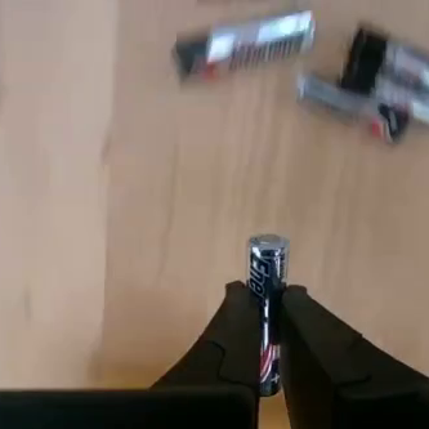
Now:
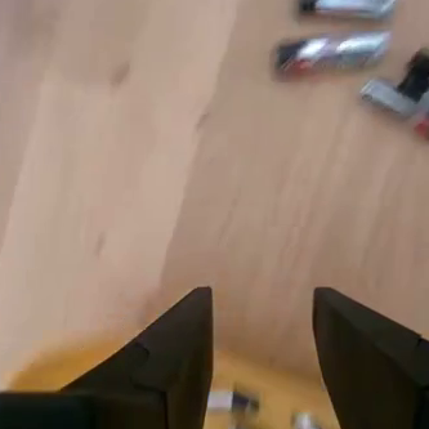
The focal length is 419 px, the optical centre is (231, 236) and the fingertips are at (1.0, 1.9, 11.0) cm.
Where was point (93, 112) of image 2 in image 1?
out of view
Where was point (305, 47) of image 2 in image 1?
[214, 41]
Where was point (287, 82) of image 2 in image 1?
[200, 84]
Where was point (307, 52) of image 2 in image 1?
[217, 47]
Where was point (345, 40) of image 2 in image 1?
[262, 27]
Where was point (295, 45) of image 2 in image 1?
[201, 41]
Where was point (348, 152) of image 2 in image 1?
[287, 163]
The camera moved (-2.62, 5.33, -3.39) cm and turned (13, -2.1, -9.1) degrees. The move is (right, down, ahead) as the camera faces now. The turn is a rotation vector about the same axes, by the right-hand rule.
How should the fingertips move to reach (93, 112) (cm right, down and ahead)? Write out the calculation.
In image 1: out of view, so can't triangulate
Depth ≈ 21.7 cm
Right of the camera = (x − centre x) × depth ÷ focal length = (93 − 231) × 21.7 ÷ 419 = -7.1 cm
Down from the camera = (y − centre y) × depth ÷ focal length = (112 − 236) × 21.7 ÷ 419 = -6.4 cm
Offset = (right, down, depth) − fingertips = (-7.1, -6.4, 21.7) − (1.0, 1.9, 11.0) = (-8.1, -8.3, 10.7) cm
Between the fingers? no
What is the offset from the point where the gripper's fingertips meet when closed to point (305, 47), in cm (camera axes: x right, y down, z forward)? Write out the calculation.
In image 1: (214, 41)
Lens distortion: small
Corrected for the turn = (214, 41) rotated by (-13, 2.1, 9.1) degrees = (252, 148)
Disparity in y = 148 − 47 = 101 px
Pixels from centre = 148 − 236 = -88 px
Depth = (focal length × move down − pixels from centre × move ahead) ÷ disparity = (419 × 5.33 − (-88) × (-3.39)) ÷ 101 = (2233.27 − 298.32) ÷ 101 = 1934.95 ÷ 101 = 19.2 cm
Right of the camera = (x − centre x) × depth ÷ focal length = (305 − 231) × 19.2 ÷ 419 = 3.4 cm
Down from the camera = (y − centre y) × depth ÷ focal length = (47 − 236) × 19.2 ÷ 419 = -8.7 cm
Offset = (right, down, depth) − fingertips = (3.4, -8.7, 19.2) − (1.0, 1.9, 11.0) = (2.4, -10.6, 8.2) cm
Between the fingers? no
